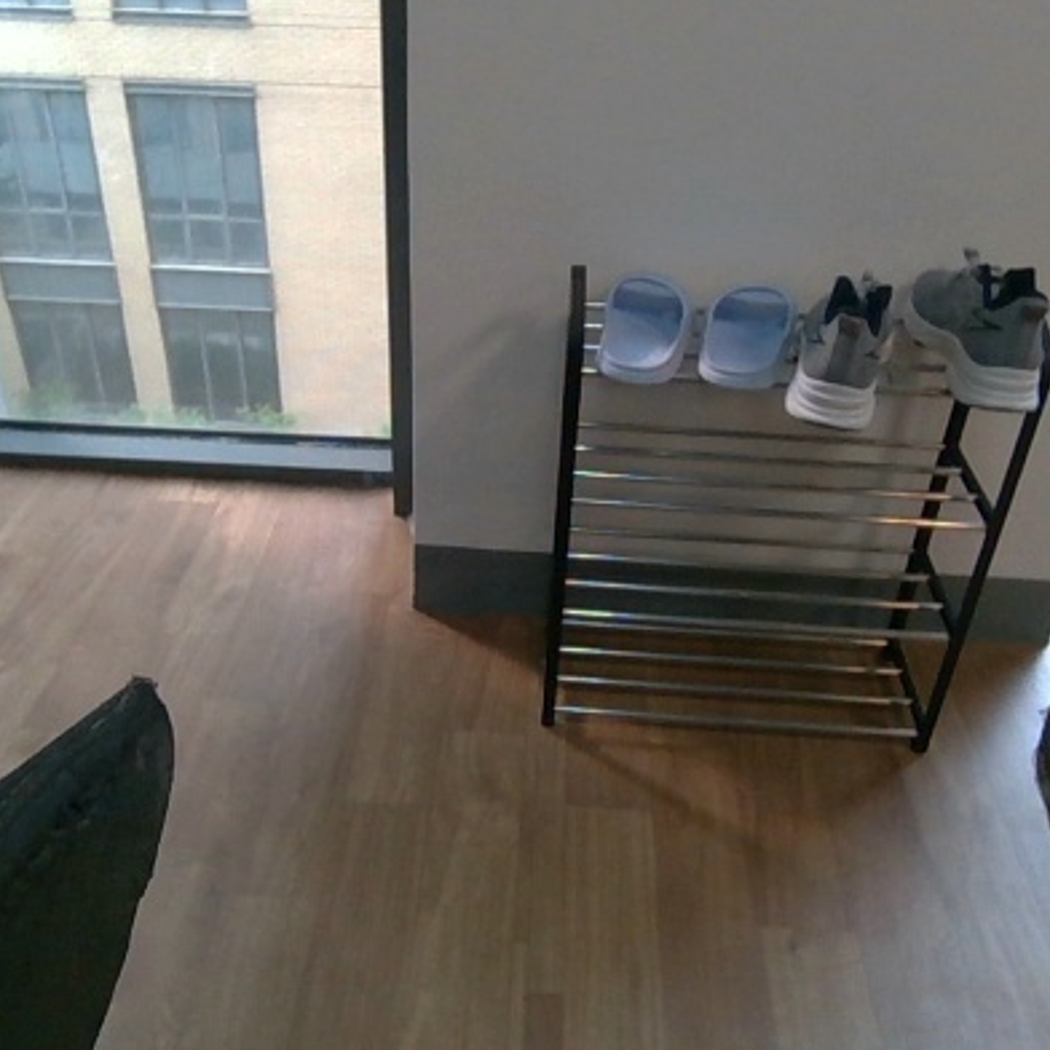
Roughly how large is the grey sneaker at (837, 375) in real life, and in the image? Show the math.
True span ≈ 14.8 cm
Opposite edges: (826, 425), (858, 287)
Span in the image = sqrt((858 - 826)^2 + (425 - 287)^2) = 142 px
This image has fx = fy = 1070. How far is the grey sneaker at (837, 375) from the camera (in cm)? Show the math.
Distance from the camera = focal length * true span / span in the image = 1070 * 14.8 / 142 = 111.5 cm
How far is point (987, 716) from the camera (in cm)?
124.3
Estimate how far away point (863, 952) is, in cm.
99.0
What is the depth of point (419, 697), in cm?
127.4
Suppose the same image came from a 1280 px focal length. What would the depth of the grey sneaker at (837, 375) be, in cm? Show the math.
Distance from the camera = focal length * true span / span in the image = 1280 * 14.8 / 142 = 133.4 cm
